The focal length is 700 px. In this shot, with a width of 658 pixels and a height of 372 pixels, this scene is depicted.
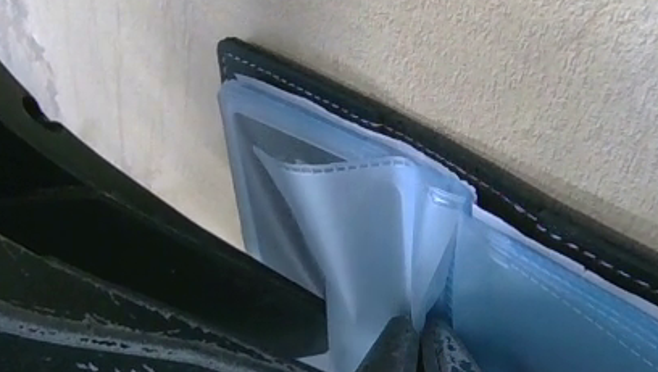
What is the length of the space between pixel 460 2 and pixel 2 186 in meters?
0.093

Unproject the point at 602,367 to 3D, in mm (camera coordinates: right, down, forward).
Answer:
(42, 28, 102)

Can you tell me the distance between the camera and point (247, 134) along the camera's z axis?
167mm

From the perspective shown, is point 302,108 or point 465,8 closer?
point 465,8

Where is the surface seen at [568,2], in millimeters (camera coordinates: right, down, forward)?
(33, -26, 95)

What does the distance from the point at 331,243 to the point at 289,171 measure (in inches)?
0.72

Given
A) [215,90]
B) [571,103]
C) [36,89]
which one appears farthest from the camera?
[36,89]

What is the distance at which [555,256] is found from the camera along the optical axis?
0.105m

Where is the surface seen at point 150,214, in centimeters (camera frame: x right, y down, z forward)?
(-3.6, 0.6, 15.1)

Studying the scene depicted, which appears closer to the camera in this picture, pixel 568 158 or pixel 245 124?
pixel 568 158

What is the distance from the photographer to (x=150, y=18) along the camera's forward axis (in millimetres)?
222

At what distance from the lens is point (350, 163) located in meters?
0.141

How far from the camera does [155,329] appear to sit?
0.127m

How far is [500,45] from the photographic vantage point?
0.355ft

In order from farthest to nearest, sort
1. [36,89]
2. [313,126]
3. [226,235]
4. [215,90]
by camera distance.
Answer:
[36,89]
[226,235]
[215,90]
[313,126]

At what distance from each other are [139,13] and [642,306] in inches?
7.14

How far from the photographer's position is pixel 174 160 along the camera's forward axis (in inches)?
9.89

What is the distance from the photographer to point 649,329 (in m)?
0.093

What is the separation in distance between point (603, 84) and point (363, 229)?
6.4 cm

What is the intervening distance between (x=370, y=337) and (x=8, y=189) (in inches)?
3.08

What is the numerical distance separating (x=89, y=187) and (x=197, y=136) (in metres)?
0.082

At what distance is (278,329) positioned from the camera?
16.7 cm
